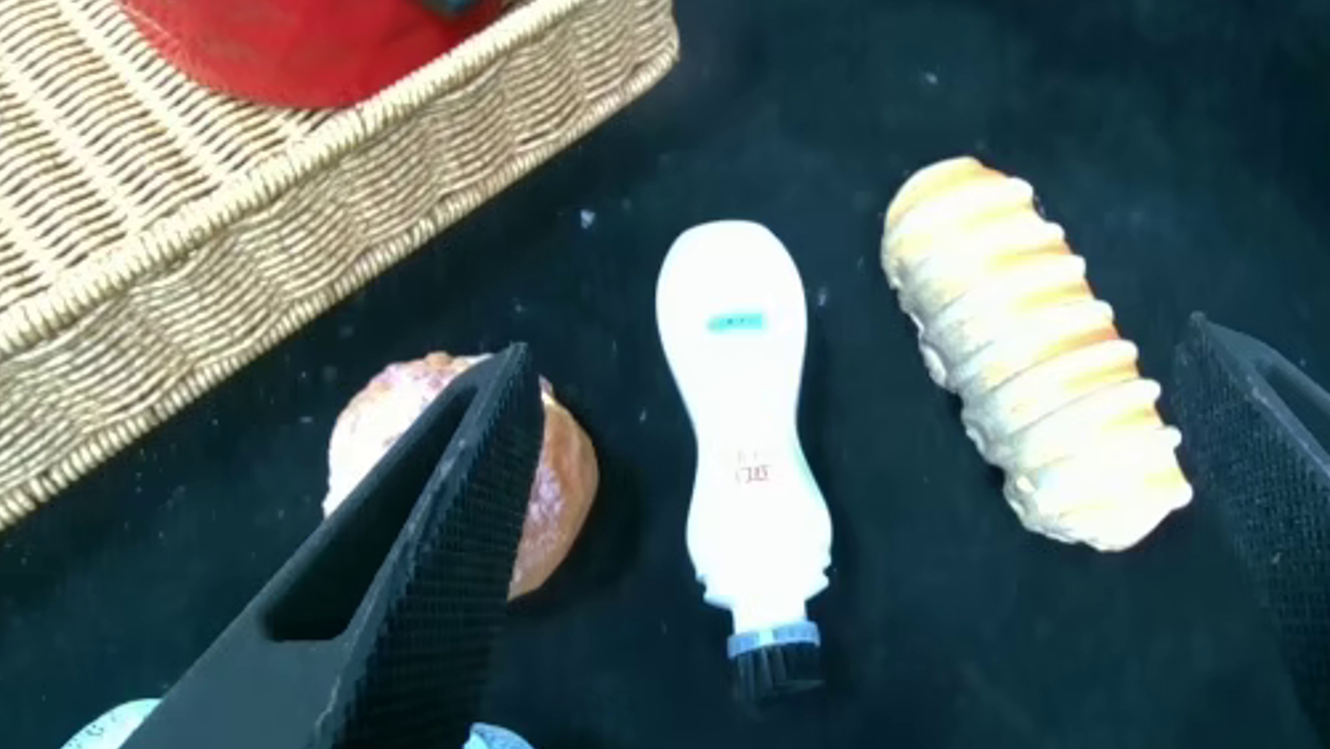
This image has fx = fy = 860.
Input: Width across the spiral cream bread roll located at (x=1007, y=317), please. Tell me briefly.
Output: Something like 2.3 inches.
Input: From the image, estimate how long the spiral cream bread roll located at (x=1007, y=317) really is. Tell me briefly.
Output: Probably 5.6 inches.
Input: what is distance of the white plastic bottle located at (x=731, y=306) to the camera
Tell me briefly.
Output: It's roughly 10.7 inches from the lens.
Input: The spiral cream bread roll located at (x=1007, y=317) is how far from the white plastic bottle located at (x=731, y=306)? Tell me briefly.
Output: My estimate is 3.5 inches.
